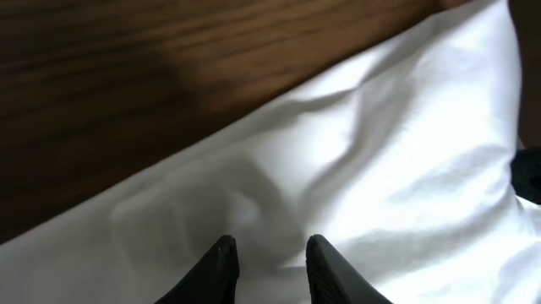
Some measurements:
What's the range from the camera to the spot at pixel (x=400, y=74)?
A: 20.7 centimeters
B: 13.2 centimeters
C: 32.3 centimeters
B
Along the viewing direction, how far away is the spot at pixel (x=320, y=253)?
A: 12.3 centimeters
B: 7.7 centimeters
B
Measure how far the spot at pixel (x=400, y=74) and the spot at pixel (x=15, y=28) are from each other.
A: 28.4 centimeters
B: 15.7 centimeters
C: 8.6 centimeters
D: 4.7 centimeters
B
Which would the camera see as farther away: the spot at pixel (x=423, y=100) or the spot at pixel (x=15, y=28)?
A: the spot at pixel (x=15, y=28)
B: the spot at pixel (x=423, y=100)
B
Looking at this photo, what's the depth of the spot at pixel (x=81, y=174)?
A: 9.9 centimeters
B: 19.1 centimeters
A
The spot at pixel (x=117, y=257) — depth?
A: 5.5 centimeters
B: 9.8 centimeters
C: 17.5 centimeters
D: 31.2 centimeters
B
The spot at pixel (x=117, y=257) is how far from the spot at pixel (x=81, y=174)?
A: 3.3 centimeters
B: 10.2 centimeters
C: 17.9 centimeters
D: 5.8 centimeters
A
